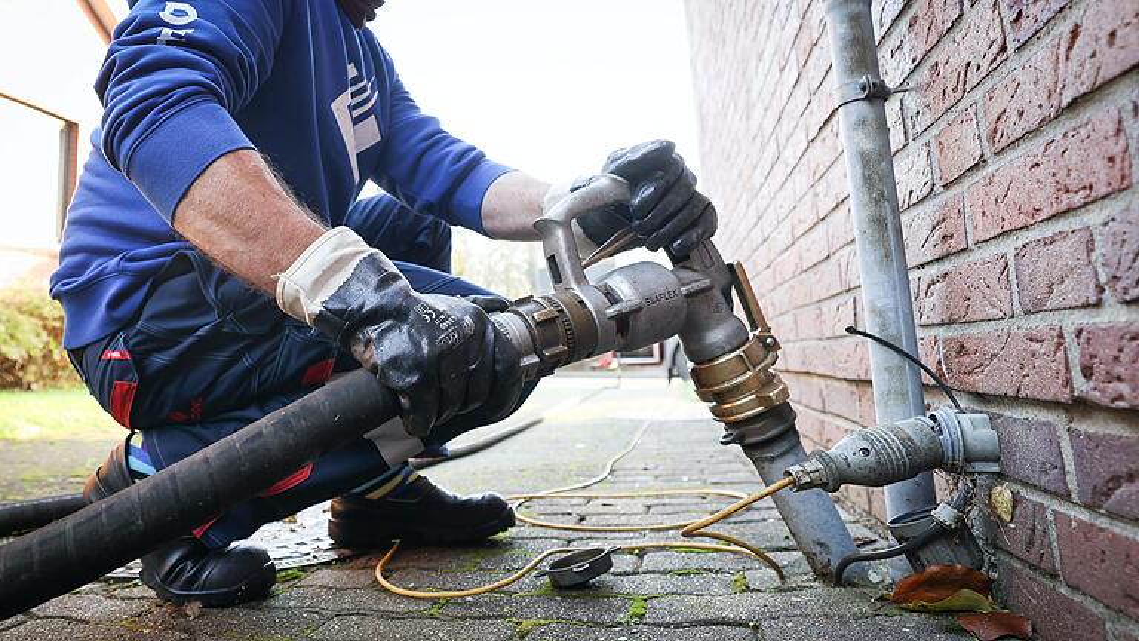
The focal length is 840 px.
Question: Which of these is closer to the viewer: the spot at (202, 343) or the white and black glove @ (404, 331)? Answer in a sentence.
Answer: Of the spot at (202, 343) and the white and black glove @ (404, 331), nearest the camera position is the white and black glove @ (404, 331).

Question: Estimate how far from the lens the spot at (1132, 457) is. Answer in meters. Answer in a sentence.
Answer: Looking through the camera, the spot at (1132, 457) is about 0.652 m away.

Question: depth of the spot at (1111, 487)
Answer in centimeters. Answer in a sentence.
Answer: Looking through the camera, the spot at (1111, 487) is about 67.5 cm away.

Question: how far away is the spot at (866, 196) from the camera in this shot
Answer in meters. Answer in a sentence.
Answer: Measured from the camera, the spot at (866, 196) is 0.956 m away.

